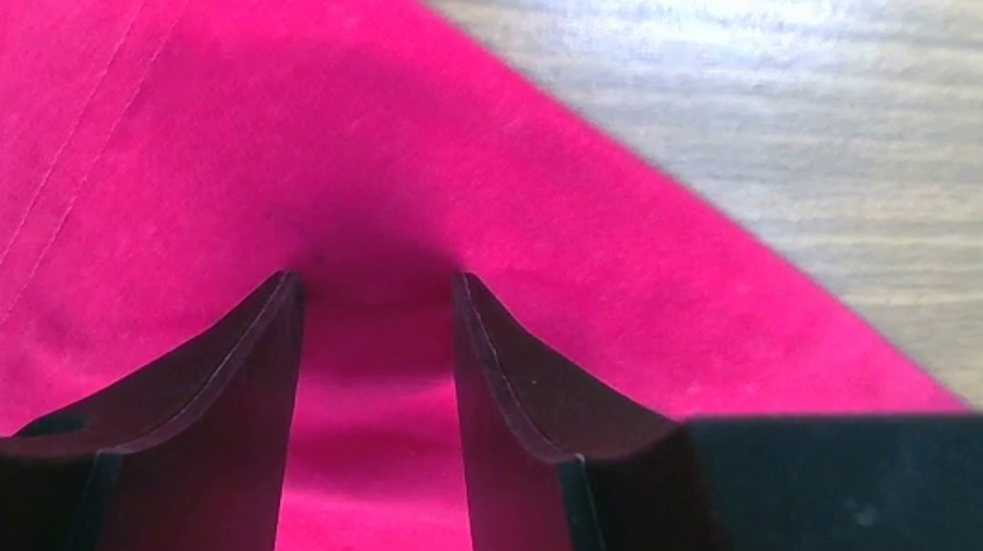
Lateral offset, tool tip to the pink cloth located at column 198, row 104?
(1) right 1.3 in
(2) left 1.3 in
2

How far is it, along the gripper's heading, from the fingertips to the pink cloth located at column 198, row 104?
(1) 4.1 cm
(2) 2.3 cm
2

